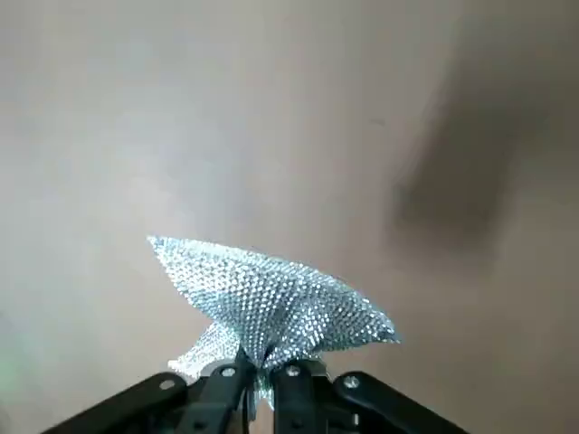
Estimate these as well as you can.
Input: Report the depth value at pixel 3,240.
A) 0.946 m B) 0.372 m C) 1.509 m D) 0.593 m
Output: B
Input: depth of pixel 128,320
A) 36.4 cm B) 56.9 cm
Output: A
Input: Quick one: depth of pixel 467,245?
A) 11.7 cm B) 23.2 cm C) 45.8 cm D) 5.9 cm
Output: B
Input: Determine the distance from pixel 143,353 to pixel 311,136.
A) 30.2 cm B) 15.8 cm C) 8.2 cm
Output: A
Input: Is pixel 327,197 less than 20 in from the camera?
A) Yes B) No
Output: A
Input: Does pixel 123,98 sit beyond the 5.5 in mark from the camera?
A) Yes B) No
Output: A
